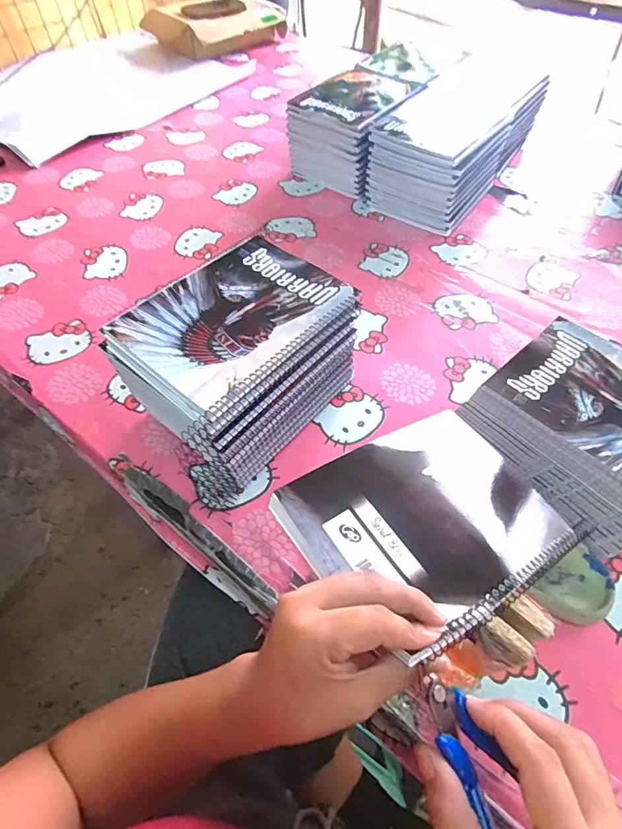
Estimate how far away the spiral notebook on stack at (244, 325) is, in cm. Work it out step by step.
Edge pixels: (143, 407), (309, 263)
True span ~ 21.0 cm
Apparent span = sqrt((309 - 143)**2 + (407 - 263)**2) = 220 px
Focal length ~ 430 px
Distance from the camera = focal length * true span / apparent span = 430 * 21.0 / 220 = 41.0 cm
